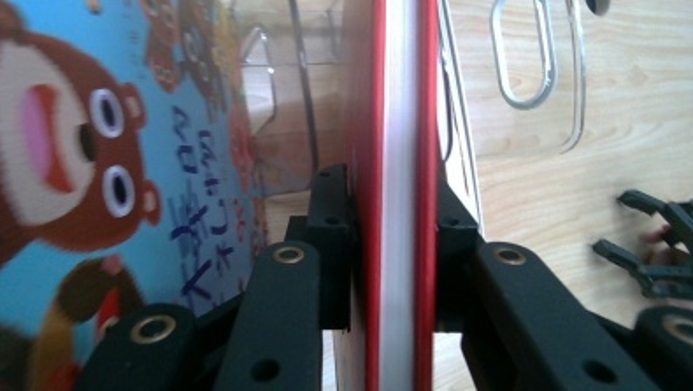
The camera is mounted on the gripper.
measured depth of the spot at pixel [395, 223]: 73 mm
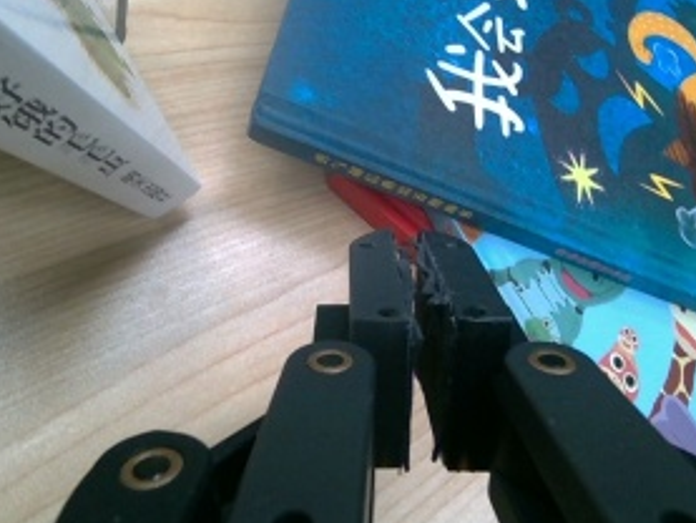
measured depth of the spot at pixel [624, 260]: 166 mm
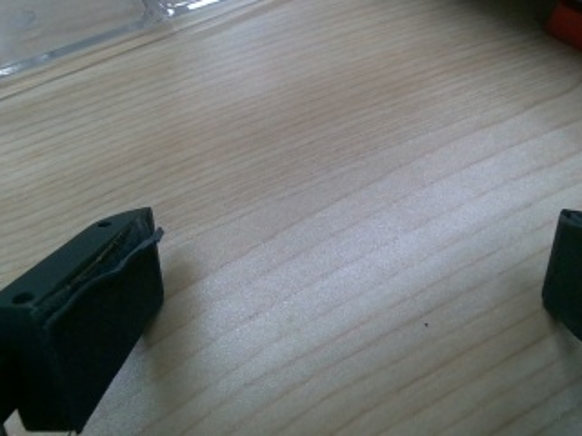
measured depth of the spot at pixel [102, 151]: 117 mm
